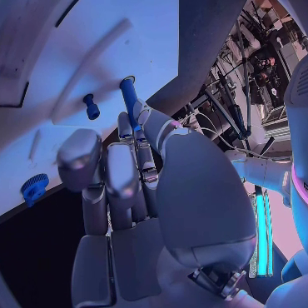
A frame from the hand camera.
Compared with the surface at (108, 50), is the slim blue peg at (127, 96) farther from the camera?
Yes.
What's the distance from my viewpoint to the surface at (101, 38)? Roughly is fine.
About 7 cm.
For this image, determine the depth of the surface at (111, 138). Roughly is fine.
About 29 cm.
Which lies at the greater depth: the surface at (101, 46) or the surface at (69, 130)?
The surface at (69, 130).
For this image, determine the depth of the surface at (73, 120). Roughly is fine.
About 12 cm.
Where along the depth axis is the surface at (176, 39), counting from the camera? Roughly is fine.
About 12 cm.
